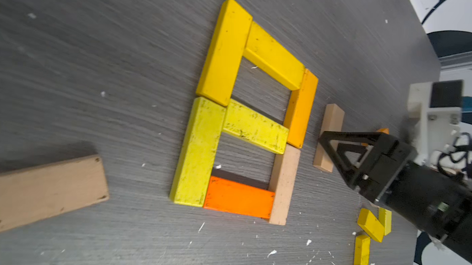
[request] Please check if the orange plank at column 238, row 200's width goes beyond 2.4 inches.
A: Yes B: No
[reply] B
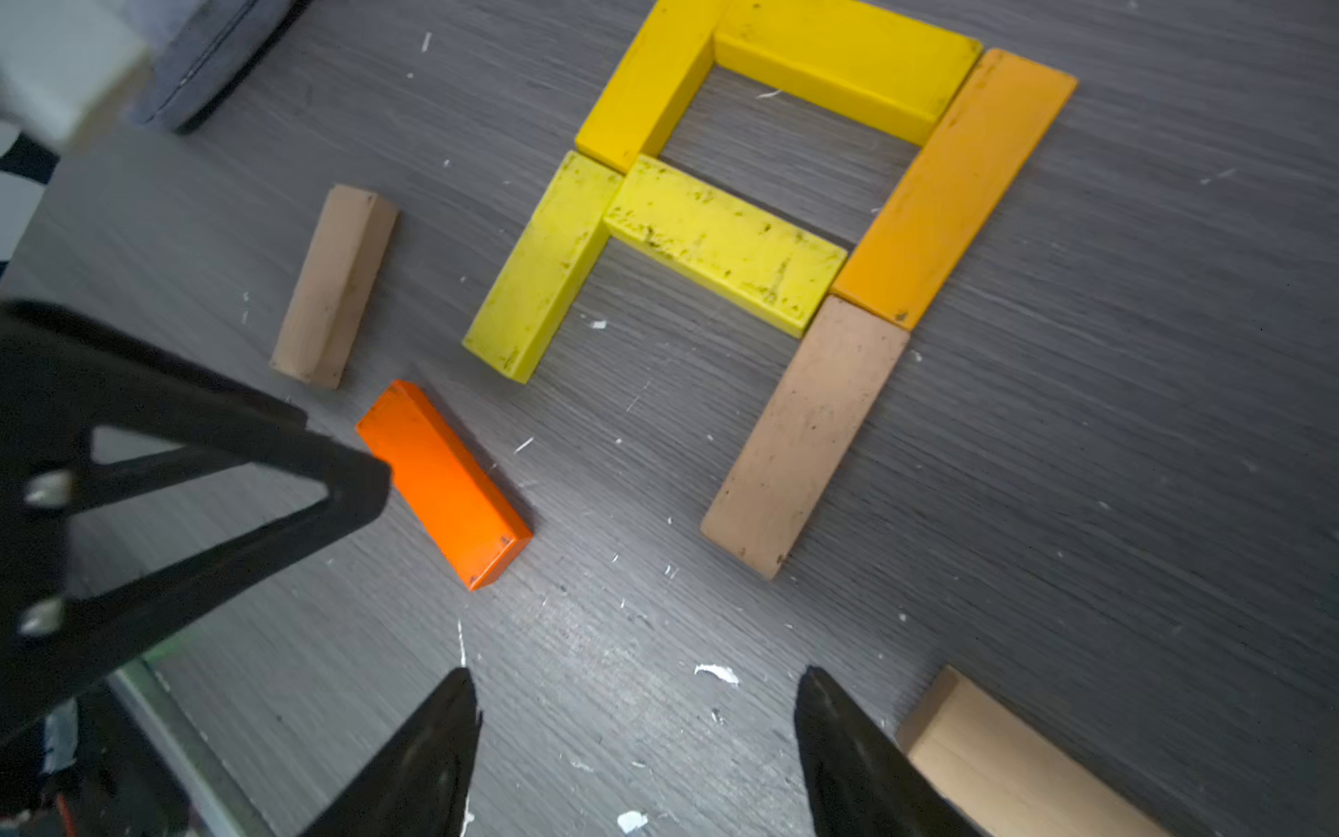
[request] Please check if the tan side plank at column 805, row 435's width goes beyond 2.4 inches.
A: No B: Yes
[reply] A
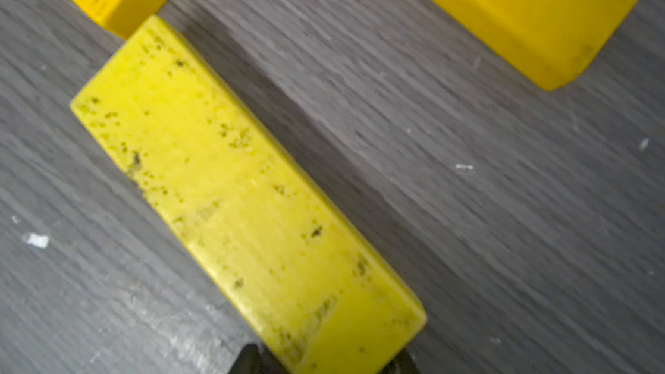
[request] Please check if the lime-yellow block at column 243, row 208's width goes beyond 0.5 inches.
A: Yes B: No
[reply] A
